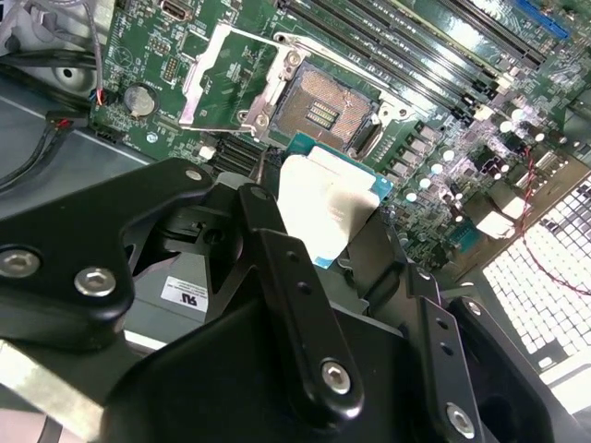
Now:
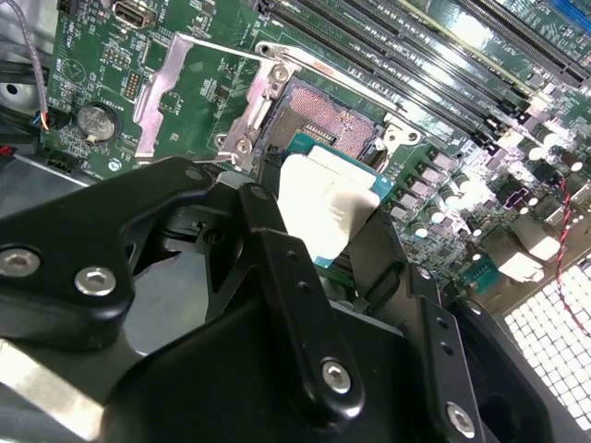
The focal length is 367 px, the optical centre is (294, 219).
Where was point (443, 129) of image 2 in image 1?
[428, 106]
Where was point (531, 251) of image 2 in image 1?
[504, 211]
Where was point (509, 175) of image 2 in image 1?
[485, 146]
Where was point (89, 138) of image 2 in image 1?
[132, 113]
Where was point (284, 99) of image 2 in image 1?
[296, 80]
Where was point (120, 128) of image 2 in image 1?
[158, 105]
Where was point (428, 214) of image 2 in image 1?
[417, 181]
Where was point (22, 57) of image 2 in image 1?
[77, 46]
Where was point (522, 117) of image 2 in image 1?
[492, 95]
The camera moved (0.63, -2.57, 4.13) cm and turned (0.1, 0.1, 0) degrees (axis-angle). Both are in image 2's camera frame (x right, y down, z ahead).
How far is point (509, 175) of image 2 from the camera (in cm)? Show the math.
Match in image 1: (485, 146)
Lens distortion: small
Without the rotation = (485, 146) rotated by (-0.1, -0.1, 0) degrees = (484, 147)
Shift in y = 147 − 175 = -28 px
Pixels from centre = 147 − 219 = -72 px
Depth = (focal length × move down − pixels from centre × move ahead) ÷ shift = (367 × (-2.57) − (-72) × 4.13) ÷ (-28) = (-943.19 − (-297.36)) ÷ (-28) = -645.83 ÷ (-28) = 23.1 cm
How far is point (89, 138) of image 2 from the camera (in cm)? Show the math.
Match in image 1: (132, 113)
Lens distortion: small
Without the rotation = (132, 113) rotated by (-0.1, -0.1, 0) degrees = (131, 114)
Shift in x = 131 − 89 = 42 px
Pixels from centre = 131 − 294 = -163 px
Depth = (focal length × move right − pixels from centre × move ahead) ÷ shift = (367 × 0.63 − (-163) × 4.13) ÷ 42 = (231.21 − (-673.19)) ÷ 42 = 904.4 ÷ 42 = 21.5 cm
